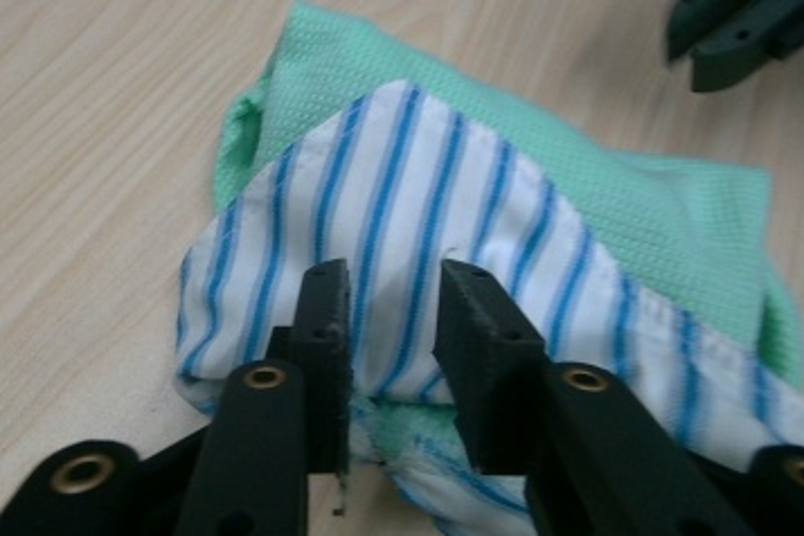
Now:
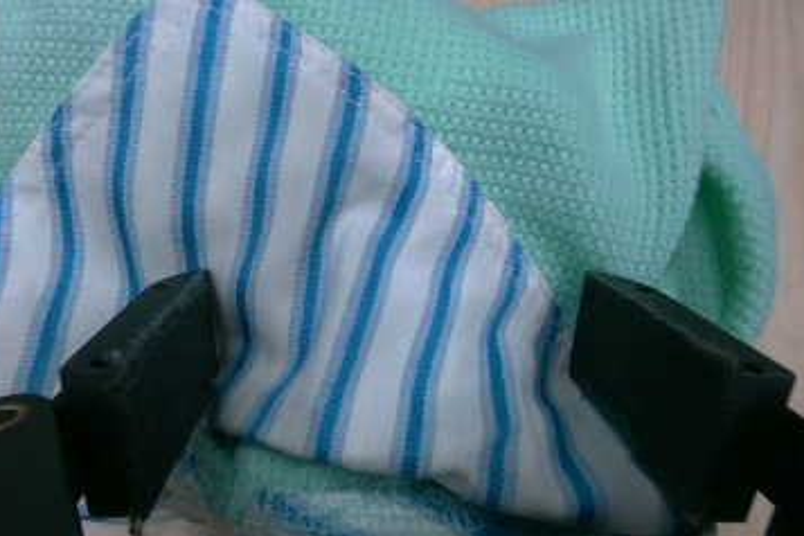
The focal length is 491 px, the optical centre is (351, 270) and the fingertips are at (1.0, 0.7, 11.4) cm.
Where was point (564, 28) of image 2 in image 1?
[664, 168]
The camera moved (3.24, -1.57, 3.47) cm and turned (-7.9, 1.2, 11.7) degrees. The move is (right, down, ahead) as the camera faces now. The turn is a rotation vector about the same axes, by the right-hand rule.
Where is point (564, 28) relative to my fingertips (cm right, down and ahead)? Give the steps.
Same point in image 1: (664, 168)
Lens distortion: small
Corrected for the turn = (664, 168) rotated by (7.9, -1.2, -11.7) degrees = (629, 33)
Shift in x = 629 − 564 = 65 px
Pixels from centre = 629 − 351 = 278 px
Depth = (focal length × move right − pixels from centre × move ahead) ÷ shift = (491 × 3.24 − 278 × 3.47) ÷ 65 = (1590.84 − 964.66) ÷ 65 = 626.18 ÷ 65 = 9.6 cm
Right of the camera = (x − centre x) × depth ÷ focal length = (564 − 351) × 9.6 ÷ 491 = 4.2 cm
Down from the camera = (y − centre y) × depth ÷ focal length = (28 − 270) × 9.6 ÷ 491 = -4.7 cm
From the fingertips = (right, down, depth) − fingertips = (4.2, -4.7, 9.6) − (1.0, 0.7, 11.4) = (3.2, -5.4, -1.8) cm
Would closing now pinch that exact spot? no
